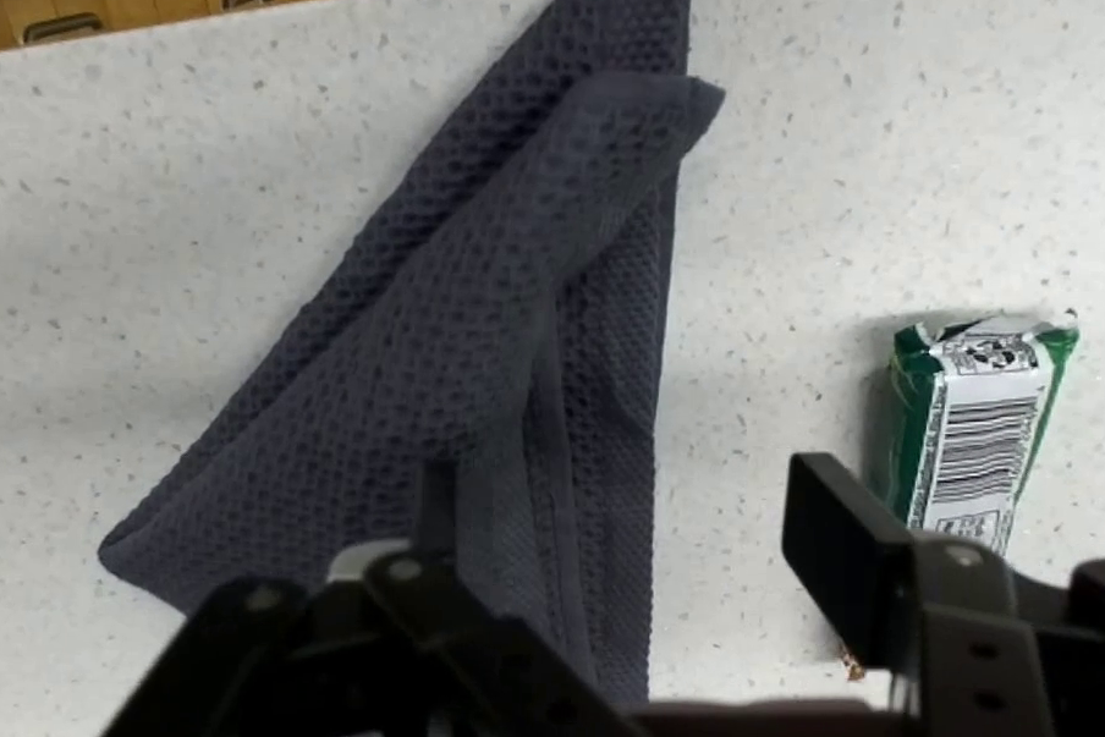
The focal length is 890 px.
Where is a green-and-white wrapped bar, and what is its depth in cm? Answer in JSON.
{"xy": [983, 433], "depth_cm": 24.6}
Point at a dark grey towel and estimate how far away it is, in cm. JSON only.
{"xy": [454, 322], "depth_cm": 21.7}
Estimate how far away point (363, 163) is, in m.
0.240
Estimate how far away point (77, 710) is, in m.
0.340
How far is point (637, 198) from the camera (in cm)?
22.9
